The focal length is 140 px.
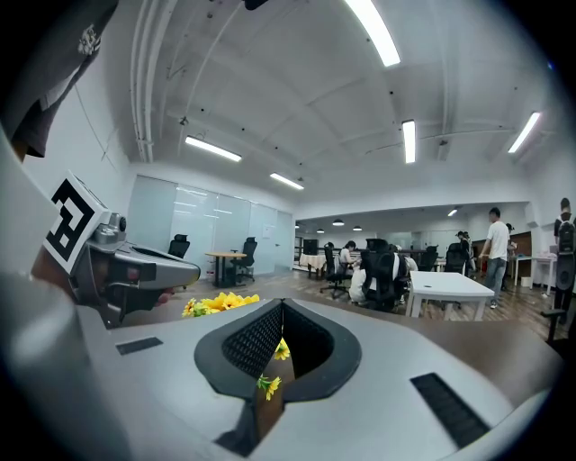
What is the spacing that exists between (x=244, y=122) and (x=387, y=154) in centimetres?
402.3

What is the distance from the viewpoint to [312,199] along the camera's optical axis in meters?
5.52

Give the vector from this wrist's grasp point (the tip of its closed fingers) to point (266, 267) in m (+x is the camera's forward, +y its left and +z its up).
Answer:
(4.828, 0.700, -1.309)

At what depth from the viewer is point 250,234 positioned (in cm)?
451.8

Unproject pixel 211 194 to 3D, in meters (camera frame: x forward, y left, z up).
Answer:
(3.575, 2.155, 1.070)

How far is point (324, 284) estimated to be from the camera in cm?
350.2

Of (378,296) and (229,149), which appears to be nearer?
(378,296)

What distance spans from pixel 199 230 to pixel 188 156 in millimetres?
2127

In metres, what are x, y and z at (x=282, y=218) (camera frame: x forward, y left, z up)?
(5.573, 0.156, 0.527)

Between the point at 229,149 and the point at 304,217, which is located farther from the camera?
the point at 304,217

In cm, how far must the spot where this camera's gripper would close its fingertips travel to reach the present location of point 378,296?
196.5

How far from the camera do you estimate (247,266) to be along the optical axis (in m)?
4.19

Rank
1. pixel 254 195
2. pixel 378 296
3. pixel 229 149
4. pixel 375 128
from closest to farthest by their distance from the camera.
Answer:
pixel 378 296, pixel 375 128, pixel 229 149, pixel 254 195

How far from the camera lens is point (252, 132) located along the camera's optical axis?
3.07 metres

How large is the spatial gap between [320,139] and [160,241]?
4818 mm

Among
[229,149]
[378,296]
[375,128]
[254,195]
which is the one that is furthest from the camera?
[254,195]

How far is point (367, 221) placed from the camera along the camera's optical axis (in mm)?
5991

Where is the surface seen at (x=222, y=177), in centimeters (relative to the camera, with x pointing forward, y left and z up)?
(379.7, 192.8, 163.0)

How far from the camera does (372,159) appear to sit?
3.58m

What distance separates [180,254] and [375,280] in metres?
3.53

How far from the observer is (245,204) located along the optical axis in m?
4.38

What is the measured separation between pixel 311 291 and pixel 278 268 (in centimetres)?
248.5

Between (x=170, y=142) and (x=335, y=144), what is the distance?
451.4 centimetres

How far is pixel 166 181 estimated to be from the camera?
8.874 ft

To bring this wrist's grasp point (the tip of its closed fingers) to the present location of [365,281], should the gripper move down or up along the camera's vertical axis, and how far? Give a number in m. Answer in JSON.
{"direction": "down", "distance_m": 0.681}

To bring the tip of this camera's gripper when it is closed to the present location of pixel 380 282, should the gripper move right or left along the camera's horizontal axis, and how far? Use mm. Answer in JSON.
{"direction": "right", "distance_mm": 1241}

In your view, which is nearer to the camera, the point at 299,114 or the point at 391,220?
the point at 299,114
